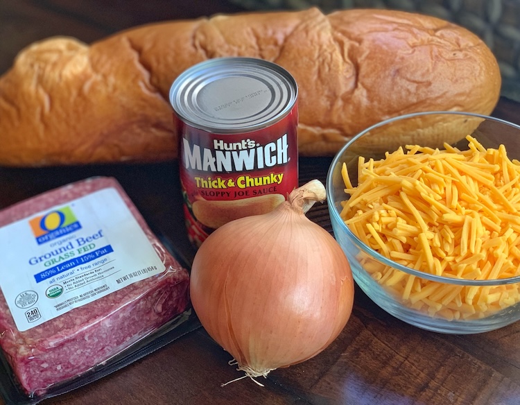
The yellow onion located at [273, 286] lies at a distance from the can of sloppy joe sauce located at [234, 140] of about 8.6 cm.
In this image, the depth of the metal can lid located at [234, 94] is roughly 49.8 cm.
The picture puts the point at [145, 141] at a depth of 60.1 cm.
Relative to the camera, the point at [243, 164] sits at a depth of 48.3 cm.
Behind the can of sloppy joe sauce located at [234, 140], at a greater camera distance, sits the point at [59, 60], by 12.7 cm.
